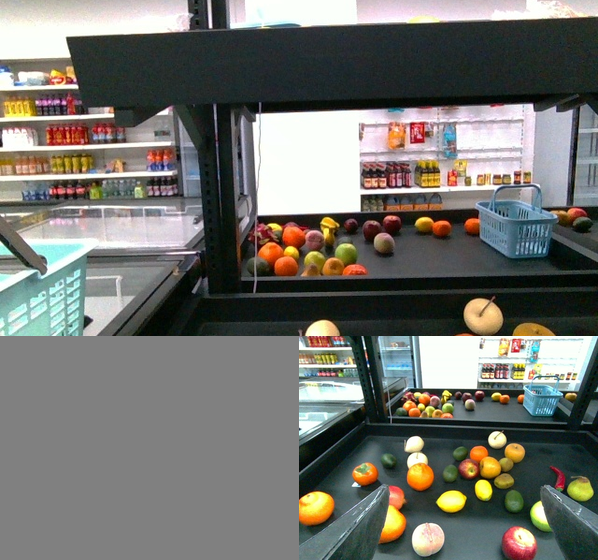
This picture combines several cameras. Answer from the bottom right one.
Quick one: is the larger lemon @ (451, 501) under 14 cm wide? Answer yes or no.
Yes
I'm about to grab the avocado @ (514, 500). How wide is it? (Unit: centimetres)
~6.2 cm
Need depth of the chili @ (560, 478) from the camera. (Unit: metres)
~0.755 m
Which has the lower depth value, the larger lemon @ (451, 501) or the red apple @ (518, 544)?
The red apple
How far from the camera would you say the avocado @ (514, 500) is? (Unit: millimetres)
~614 mm
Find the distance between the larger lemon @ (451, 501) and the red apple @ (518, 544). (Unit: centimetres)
~22.6 cm
